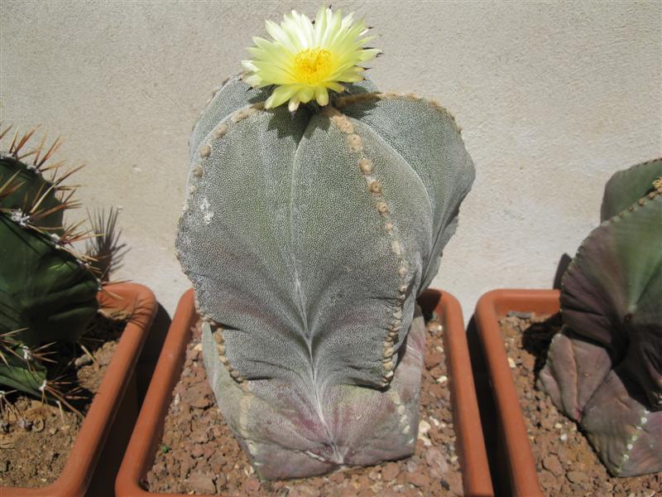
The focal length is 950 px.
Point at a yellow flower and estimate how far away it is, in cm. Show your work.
Pixel: (308, 57)
Edge pixels: (245, 79), (374, 37)
Span in pixels = √((374 − 245)² + (79 − 37)²) = 136 px
True span ≈ 6.8 cm
Distance = focal length × true span ÷ span in pixels = 950 × 6.8 ÷ 136 = 47.5 cm
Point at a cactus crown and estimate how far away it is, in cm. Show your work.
Pixel: (319, 267)
Edge pixels: (306, 472), (333, 98)
Span in pixels = √((333 − 306)² + (472 − 98)²) = 375 px
True span ≈ 20.1 cm
Distance = focal length × true span ÷ span in pixels = 950 × 20.1 ÷ 375 = 50.9 cm
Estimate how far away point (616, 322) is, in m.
0.587
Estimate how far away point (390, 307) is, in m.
0.504
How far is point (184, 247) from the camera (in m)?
0.508
